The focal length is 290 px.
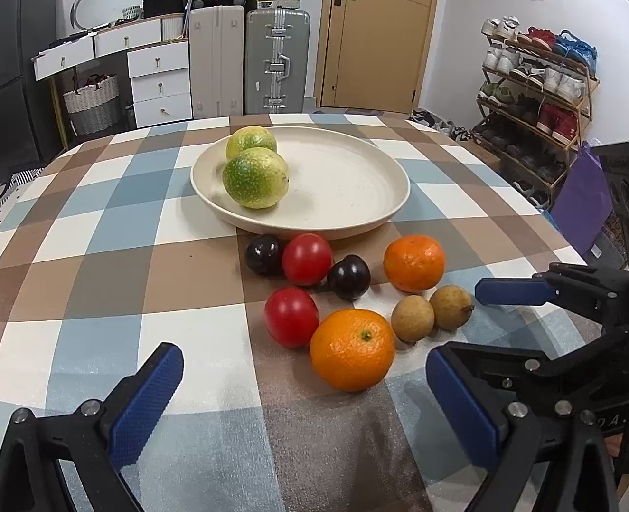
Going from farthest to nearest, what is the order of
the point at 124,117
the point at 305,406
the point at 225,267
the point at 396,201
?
the point at 124,117 → the point at 396,201 → the point at 225,267 → the point at 305,406

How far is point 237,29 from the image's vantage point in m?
1.329

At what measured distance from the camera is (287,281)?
0.227m

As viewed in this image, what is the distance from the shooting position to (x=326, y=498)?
11.5cm

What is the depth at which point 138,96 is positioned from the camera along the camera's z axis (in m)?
1.482

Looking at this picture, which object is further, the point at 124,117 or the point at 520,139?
the point at 124,117

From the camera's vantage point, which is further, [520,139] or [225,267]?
[520,139]

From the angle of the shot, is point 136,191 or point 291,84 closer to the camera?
point 136,191

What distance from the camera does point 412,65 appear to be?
8.322 feet

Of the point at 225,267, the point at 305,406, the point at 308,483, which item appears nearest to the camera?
the point at 308,483

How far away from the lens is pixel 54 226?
0.799 feet

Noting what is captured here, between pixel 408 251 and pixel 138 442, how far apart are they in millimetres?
202

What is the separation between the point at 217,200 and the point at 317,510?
0.279 meters

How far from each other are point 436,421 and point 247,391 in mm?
120

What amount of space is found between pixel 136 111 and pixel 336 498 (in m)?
2.206

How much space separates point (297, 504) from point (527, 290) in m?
0.217

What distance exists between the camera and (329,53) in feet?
7.501

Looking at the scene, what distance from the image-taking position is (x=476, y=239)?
0.970 ft

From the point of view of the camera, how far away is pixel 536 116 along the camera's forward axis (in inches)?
49.51

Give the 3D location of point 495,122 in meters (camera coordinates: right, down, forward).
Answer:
(1.370, -1.008, 1.727)

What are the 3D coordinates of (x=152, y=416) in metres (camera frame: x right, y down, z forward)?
(-0.054, 0.053, 0.075)

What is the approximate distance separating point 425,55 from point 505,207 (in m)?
3.091

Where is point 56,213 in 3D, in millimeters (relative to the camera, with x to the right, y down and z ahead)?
(-326, -56, 260)
